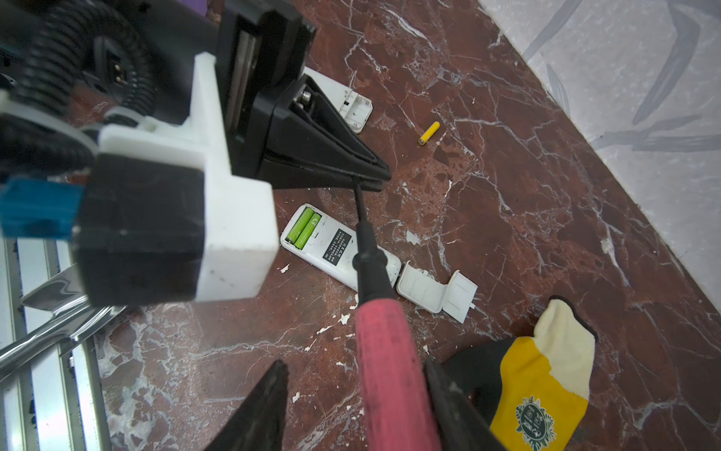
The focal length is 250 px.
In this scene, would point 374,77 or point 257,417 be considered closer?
point 257,417

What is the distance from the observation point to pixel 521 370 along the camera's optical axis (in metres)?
0.256

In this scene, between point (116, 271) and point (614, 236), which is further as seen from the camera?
point (614, 236)

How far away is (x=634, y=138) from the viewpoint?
40.6 cm

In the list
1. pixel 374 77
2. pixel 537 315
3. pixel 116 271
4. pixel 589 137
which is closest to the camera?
pixel 116 271

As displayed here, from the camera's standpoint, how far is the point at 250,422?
66 millimetres

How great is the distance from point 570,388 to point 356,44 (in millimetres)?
506

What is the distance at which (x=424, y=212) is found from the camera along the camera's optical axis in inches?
13.19

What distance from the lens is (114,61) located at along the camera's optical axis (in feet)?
0.369

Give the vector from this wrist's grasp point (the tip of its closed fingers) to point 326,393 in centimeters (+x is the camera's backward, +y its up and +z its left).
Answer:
(-15.7, -10.3, 2.4)

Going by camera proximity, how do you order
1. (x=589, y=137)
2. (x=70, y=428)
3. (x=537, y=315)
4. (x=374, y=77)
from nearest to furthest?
(x=70, y=428), (x=537, y=315), (x=374, y=77), (x=589, y=137)

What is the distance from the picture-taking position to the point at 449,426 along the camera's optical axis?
6.5 centimetres

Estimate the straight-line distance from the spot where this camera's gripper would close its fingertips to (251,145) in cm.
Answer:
10.7

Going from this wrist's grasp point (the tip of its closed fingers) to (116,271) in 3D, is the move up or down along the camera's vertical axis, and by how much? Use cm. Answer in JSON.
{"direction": "up", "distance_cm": 4.1}

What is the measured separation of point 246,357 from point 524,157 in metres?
0.456

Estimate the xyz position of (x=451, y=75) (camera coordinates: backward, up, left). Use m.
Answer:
(-0.428, 0.240, -0.170)

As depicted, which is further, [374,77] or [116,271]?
[374,77]

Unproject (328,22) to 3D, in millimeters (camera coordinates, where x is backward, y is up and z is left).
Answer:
(-421, 318, 37)

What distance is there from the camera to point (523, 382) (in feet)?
0.828

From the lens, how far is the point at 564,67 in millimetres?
454

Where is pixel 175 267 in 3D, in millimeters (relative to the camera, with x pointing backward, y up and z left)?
(-66, -10, 46)

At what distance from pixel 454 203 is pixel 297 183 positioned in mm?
263

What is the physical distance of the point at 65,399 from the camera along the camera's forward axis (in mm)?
218

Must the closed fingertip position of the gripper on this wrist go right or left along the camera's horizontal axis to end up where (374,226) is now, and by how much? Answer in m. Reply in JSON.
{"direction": "right", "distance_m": 0.030}

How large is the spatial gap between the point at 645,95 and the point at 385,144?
1.316ft

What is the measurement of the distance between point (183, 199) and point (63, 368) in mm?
289

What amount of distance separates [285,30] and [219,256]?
0.341 feet
